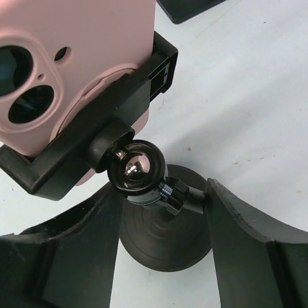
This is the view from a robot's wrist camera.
[request] From the wrist camera view, how far is the stand near [164, 246] from the fingertips (meters)? A rough figure will do. Number only.
[reply] 0.14
[request] The shiny chrome ball joint near [135, 167] closer than 0.06 m to the fingertips? Return a boolean.
[reply] true
